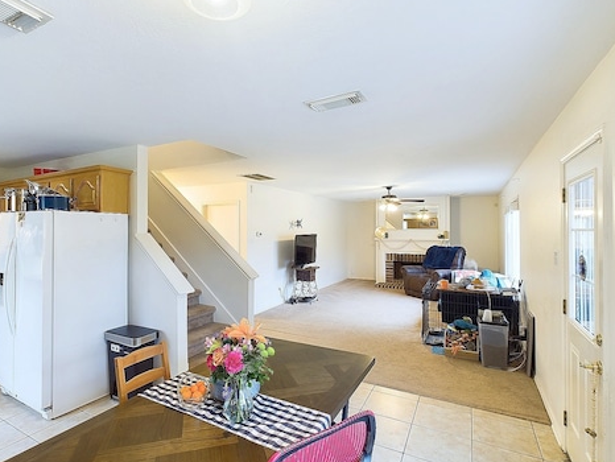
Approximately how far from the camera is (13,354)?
9.51 ft

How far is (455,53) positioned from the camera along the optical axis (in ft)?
5.86

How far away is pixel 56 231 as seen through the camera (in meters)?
2.75

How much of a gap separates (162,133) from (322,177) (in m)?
3.15

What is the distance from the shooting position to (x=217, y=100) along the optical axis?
2.28 m

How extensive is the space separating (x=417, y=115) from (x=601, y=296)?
1563mm

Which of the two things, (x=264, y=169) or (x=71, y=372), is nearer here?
(x=71, y=372)

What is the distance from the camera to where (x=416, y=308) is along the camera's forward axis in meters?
7.21

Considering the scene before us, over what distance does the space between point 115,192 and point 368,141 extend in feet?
8.34

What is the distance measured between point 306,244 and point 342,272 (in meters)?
3.24

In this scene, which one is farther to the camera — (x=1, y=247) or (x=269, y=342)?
(x=1, y=247)

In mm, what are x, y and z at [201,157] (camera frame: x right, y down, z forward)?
(-1386, -944, 4433)

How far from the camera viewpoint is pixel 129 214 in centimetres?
351

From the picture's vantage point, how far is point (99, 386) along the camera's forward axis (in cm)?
318

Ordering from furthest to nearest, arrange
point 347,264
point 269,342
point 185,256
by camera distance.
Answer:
point 347,264, point 185,256, point 269,342

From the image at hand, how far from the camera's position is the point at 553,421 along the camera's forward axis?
120 inches

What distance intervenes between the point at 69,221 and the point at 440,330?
16.3ft

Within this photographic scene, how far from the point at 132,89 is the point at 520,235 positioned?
16.4 feet

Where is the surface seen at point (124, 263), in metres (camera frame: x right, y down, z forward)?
(-1.85, 0.32, 3.43)

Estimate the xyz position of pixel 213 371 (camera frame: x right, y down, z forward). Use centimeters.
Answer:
(-43, 62, 157)

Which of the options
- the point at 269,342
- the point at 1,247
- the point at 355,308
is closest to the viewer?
the point at 269,342

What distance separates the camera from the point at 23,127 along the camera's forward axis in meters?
2.67
